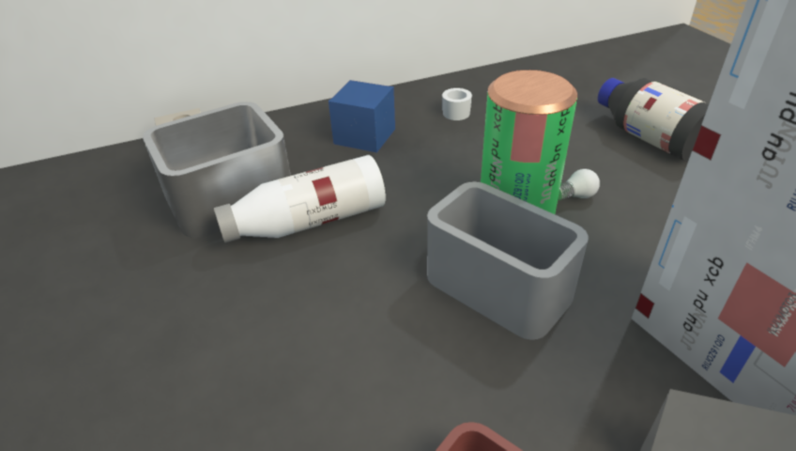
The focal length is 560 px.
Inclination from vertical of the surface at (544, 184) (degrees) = 0°
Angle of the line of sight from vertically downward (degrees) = 50°
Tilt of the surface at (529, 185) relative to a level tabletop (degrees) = 90°
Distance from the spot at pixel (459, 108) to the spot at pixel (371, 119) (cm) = 11.4 centimeters
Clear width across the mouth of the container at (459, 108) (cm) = 2.2 centimeters
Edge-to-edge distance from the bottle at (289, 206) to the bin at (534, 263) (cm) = 7.2 centimeters
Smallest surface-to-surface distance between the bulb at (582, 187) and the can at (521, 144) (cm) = 0.5 centimeters
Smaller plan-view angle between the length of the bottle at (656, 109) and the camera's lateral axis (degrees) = 56°
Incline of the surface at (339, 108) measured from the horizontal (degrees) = 89°
